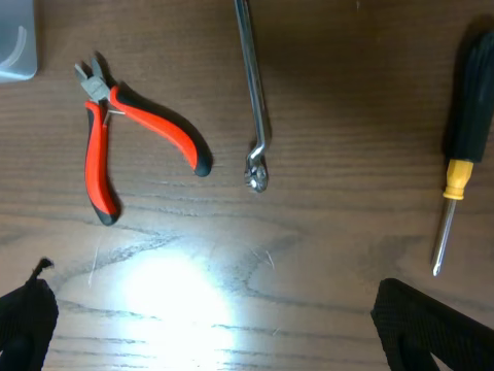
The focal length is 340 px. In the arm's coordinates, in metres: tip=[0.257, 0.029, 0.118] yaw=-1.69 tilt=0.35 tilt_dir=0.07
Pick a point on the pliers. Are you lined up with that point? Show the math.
Pliers: at (134, 106)
Going straight down, the gripper lands at: (226, 219)
Gap right in the picture ≈ -0.059 m
Gap up in the picture ≈ 0.074 m
Picture right, in the arm's axes = (cos(yaw), sin(yaw)) = (cos(-1.69), sin(-1.69)) = (-0.119, -0.993)
Picture up, in the arm's axes = (-sin(yaw), cos(yaw)) = (0.993, -0.119)
Move = gap right * picture right + gap up * picture up = -0.059 * (-0.119, -0.993) + 0.074 * (0.993, -0.119) = (0.081, 0.050) m
Target = tip + move = (0.257, 0.029) + (0.081, 0.050) = (0.338, 0.079) m
Distance to move = sqrt(0.081^2 + 0.050^2) = 0.095 m
Lined up (within 0.02 m)? 0.095 >= 0.02, so no
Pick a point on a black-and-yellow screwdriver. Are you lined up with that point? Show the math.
Black-and-yellow screwdriver: at (490, 55)
Going straight down, the gripper lands at: (226, 219)
Gap right in the picture ≈ 0.148 m
Gap up in the picture ≈ 0.100 m
Picture right, in the arm's axes = (cos(yaw), sin(yaw)) = (cos(-1.69), sin(-1.69)) = (-0.119, -0.993)
Picture up, in the arm's axes = (-sin(yaw), cos(yaw)) = (0.993, -0.119)
Move = gap right * picture right + gap up * picture up = 0.148 * (-0.119, -0.993) + 0.100 * (0.993, -0.119) = (0.082, -0.159) m
Target = tip + move = (0.257, 0.029) + (0.082, -0.159) = (0.339, -0.130) m
Distance to move = sqrt(0.082^2 + (-0.159)^2) = 0.179 m
Lined up (within 0.02 m)? 0.179 >= 0.02, so no
